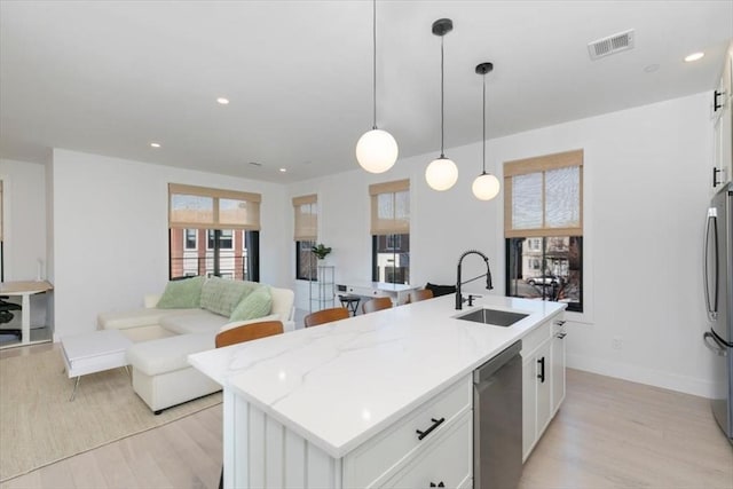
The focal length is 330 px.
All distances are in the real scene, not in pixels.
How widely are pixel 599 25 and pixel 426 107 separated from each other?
58.4 inches

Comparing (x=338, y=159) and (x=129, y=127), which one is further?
(x=338, y=159)

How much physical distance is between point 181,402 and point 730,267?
424 centimetres

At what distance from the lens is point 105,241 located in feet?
16.7

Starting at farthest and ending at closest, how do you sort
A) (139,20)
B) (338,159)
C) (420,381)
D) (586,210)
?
(338,159), (586,210), (139,20), (420,381)

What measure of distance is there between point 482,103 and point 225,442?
3.32 meters

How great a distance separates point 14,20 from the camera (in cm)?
200

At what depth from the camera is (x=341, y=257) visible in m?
6.19

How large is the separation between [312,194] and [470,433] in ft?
19.3

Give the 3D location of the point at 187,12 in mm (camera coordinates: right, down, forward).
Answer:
(-1050, -1362, 1942)

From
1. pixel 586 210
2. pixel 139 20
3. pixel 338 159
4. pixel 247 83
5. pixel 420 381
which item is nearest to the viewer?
pixel 420 381

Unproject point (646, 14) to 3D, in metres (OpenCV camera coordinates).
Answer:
(1.66, -1.37, 1.97)

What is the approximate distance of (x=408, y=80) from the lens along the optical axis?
276cm

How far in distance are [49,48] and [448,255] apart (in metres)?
4.37

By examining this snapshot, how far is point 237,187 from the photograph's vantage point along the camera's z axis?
6.58m

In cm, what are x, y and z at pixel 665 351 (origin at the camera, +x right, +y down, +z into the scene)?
(285, 101, 316)

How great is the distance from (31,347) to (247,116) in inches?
174

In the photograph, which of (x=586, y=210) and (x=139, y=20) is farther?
(x=586, y=210)

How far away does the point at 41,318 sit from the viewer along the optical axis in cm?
557

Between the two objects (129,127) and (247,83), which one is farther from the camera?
(129,127)

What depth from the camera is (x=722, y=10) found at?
1.93m

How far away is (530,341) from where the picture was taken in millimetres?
1986

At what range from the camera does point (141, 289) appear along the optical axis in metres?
5.39
